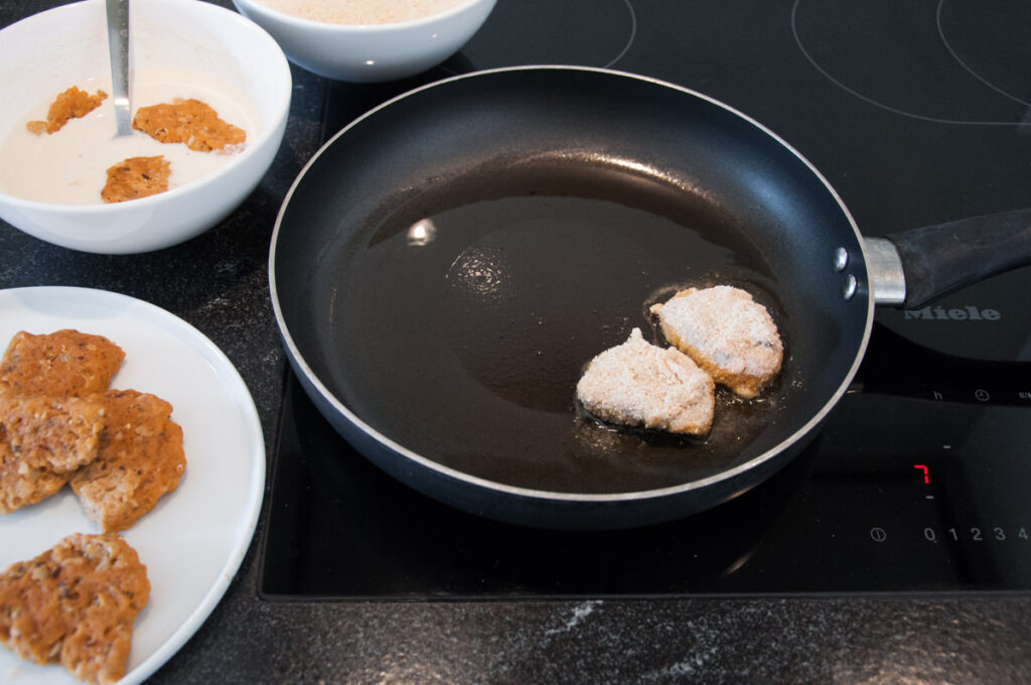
Give an estimate of the distance between the pan rim located at [549, 494] and the spot at [551, 388].
1) 3.7 inches 2) 2.6 inches

1) 3.7 inches

In this photo, does the pan rim located at [549, 494] lie less than 30 inches from the point the shot was taken from?
1) No 2) Yes

2) Yes

Guess how far the seitan nugget on plate located at [131, 460] is from the lens.
1) 34.9 inches 2) 16.7 inches

2) 16.7 inches

